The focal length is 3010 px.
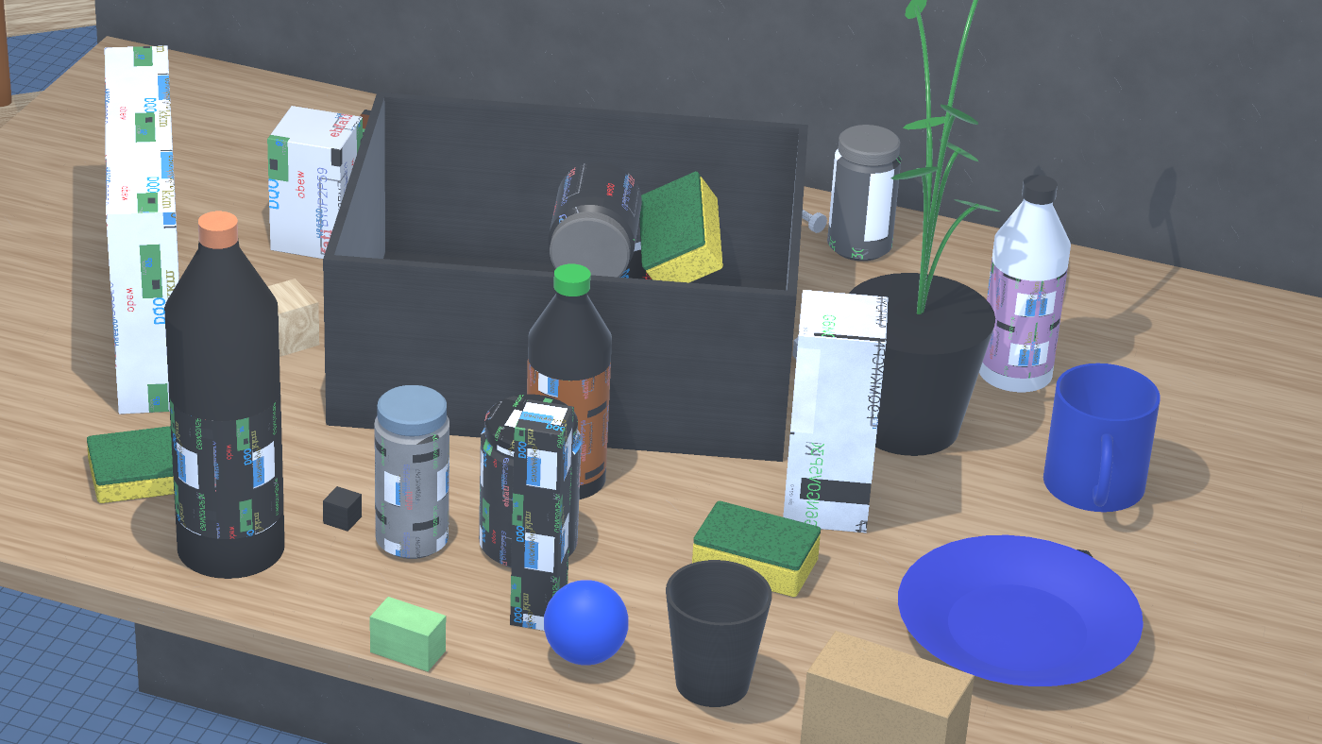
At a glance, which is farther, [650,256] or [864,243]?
[864,243]

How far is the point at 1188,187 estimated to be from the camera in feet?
9.426

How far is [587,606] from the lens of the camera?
7.650 ft

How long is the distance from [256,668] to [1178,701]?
1554 mm

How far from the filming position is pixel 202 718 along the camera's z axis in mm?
3685

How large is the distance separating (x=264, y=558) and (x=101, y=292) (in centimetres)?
45.8

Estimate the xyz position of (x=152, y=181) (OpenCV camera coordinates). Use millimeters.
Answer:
(-433, -162, 2564)

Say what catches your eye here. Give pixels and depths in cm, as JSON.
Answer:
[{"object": "block", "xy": [408, 634], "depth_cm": 234.2}]

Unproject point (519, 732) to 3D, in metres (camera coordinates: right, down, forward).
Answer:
(-0.166, 0.424, 3.538)

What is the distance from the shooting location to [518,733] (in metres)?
3.539

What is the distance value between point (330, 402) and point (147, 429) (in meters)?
0.160

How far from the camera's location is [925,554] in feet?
8.116

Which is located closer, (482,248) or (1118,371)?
(1118,371)

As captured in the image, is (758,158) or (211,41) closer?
(758,158)

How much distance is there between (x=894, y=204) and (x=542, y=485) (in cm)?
68.5

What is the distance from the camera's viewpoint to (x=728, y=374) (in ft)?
8.430

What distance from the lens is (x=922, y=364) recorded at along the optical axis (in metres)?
2.558

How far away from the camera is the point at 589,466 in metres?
2.541
